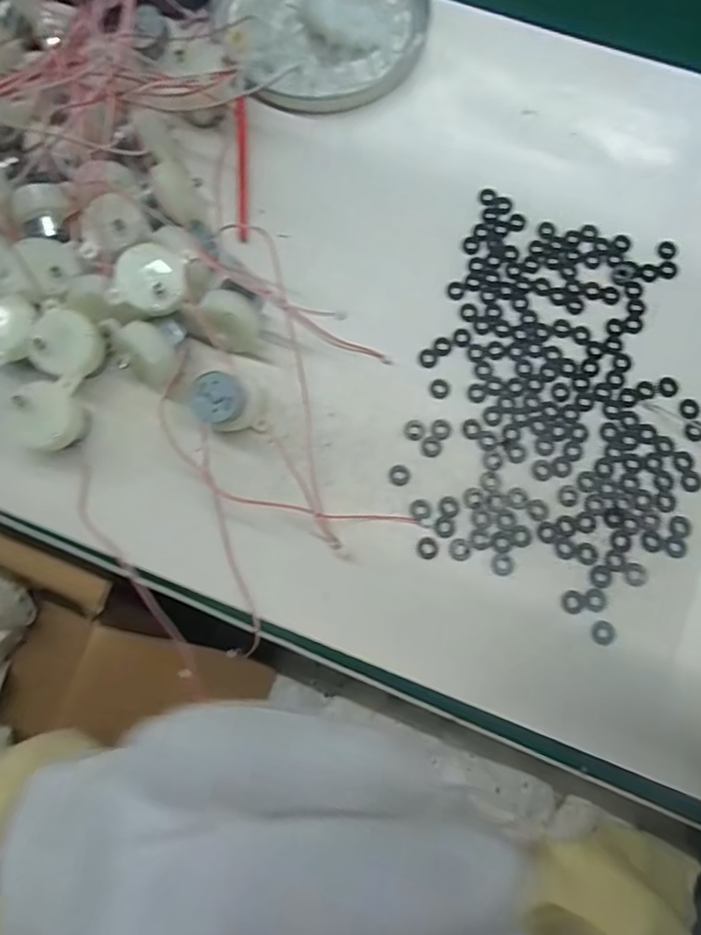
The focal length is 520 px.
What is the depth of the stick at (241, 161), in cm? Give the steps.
Opposite edges: (240, 97), (244, 243)
Physical size ≈ 8.3 cm
Apparent size = √((244 - 240)² + (243 - 97)²) = 146 px
Depth = focal length × physical size / apparent size = 520 × 8.3 / 146 = 29.6 cm
